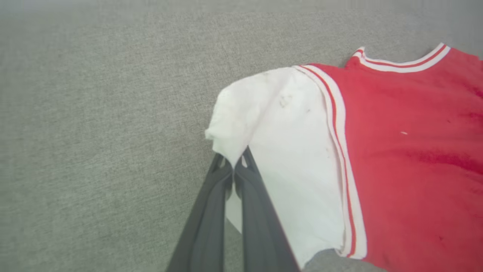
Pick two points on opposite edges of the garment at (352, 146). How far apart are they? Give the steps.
Actual span ≈ 17.9 cm
Endpoints: (352, 57), (352, 257)
Span in the image = 257 − 57 = 200 px
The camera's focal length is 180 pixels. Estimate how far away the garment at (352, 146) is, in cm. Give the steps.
Depth = focal length × actual span / span in the image = 180 × 17.9 / 200 = 16.1 cm
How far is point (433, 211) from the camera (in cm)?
13.9
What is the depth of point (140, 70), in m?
0.165
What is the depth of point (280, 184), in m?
0.136
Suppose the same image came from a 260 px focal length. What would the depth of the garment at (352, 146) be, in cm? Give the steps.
Depth = focal length × actual span / span in the image = 260 × 17.9 / 200 = 23.3 cm
